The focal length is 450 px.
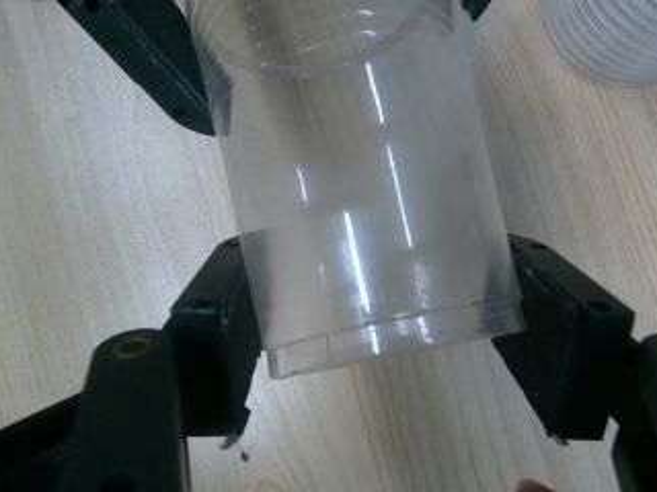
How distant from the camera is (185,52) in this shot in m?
0.094

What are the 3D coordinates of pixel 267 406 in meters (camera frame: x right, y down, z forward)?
(-0.024, 0.065, 0.181)

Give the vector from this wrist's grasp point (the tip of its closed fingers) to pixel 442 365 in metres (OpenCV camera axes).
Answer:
(0.036, 0.043, 0.069)

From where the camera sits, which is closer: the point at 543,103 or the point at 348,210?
the point at 348,210

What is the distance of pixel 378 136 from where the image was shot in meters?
0.073

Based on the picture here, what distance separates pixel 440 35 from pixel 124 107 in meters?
0.150

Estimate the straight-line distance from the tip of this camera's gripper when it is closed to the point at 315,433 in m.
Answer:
0.098

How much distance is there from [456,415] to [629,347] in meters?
0.125

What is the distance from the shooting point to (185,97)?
89 mm

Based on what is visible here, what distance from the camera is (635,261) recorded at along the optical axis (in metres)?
0.184

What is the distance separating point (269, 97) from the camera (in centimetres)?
7.6

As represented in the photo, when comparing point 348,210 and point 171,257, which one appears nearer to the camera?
point 348,210

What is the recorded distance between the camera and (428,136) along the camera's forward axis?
0.075 meters

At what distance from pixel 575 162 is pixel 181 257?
0.552 feet

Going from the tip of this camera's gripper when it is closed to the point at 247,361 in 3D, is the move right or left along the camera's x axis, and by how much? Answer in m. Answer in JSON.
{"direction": "left", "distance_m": 0.024}

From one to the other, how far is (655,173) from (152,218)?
0.691 ft

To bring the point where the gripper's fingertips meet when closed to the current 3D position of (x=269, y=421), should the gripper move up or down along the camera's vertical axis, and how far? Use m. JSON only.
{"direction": "down", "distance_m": 0.065}

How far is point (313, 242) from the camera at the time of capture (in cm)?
7.4

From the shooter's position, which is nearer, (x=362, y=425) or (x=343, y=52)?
(x=343, y=52)

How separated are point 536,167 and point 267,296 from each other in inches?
5.90

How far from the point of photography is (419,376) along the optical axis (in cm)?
18.1

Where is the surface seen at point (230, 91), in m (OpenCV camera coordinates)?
(-0.017, -0.028, 0.080)

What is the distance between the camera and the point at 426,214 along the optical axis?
74 millimetres

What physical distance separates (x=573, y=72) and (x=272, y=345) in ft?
0.593

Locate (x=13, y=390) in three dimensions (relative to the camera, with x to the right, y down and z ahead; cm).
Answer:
(-12.7, 5.8, 18.0)
